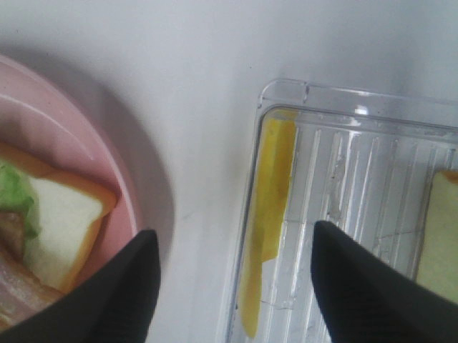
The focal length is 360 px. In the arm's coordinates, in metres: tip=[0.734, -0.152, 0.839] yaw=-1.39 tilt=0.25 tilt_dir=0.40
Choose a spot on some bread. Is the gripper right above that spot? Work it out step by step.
Bread: pixel (74, 204)
Going straight down, the gripper lands at: (234, 195)
Offset right in the image ≈ -0.080 m
Offset up in the image ≈ -0.001 m
Image right, in the arm's axes = (cos(yaw), sin(yaw)) = (cos(-1.39), sin(-1.39)) = (0.180, -0.984)
Image up, in the arm's axes = (-sin(yaw), cos(yaw)) = (0.984, 0.180)
Move = offset right × image right + offset up × image up = -0.080 × (0.180, -0.984) + (-0.001) × (0.984, 0.180) = (-0.015, 0.079) m
Target = tip + move = (0.734, -0.152) + (-0.015, 0.079) = (0.719, -0.073) m
Distance to move = √((-0.015)² + 0.079²) = 0.080 m
Lined up (within 0.02 m)? 0.080 ≥ 0.02, so no
